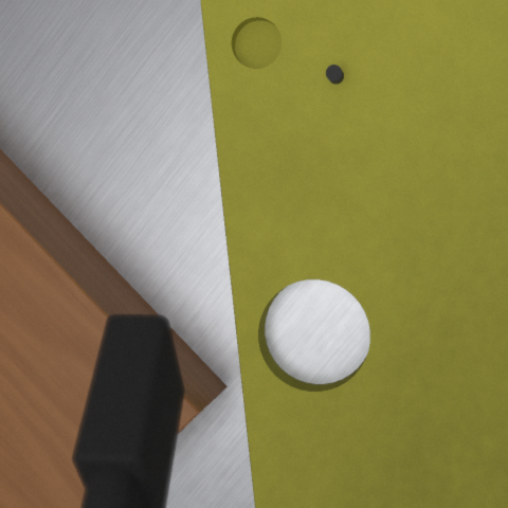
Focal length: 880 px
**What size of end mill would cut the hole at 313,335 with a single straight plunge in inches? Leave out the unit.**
1.4

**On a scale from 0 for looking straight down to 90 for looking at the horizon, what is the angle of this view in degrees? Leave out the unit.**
12

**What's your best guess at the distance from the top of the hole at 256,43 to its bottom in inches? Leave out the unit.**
0.2

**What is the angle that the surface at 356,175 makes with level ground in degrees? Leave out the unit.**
0

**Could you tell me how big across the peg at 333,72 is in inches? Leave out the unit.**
0.2

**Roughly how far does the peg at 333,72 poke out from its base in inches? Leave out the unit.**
0.3

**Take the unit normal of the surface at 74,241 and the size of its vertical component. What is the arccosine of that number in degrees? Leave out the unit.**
90

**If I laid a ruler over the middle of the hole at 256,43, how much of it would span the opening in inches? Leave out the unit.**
0.6

